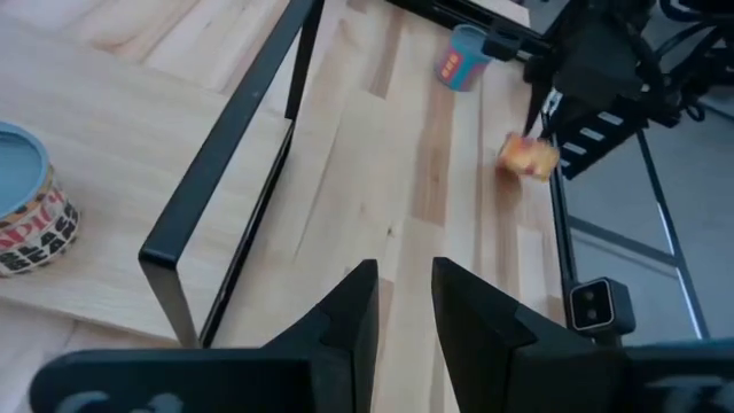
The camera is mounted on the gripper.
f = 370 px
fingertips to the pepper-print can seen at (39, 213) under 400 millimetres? yes
